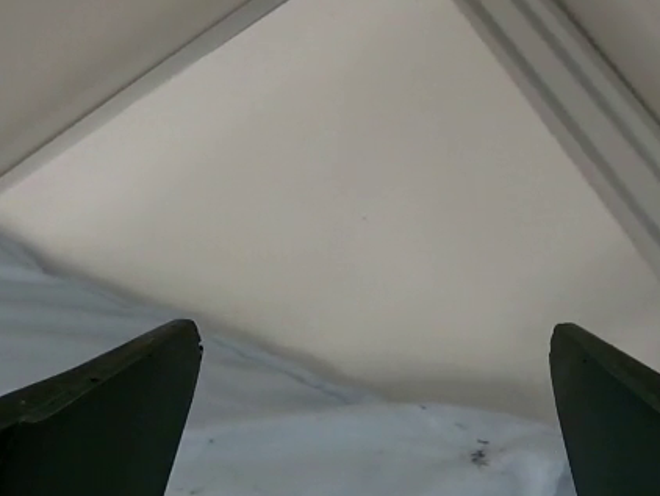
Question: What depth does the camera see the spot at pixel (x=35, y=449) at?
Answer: About 8.8 centimetres.

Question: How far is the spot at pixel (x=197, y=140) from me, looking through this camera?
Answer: About 53.9 centimetres.

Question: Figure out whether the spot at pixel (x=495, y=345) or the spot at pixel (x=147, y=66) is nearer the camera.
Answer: The spot at pixel (x=495, y=345).

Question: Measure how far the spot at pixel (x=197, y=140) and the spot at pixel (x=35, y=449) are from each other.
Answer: About 47.2 centimetres.

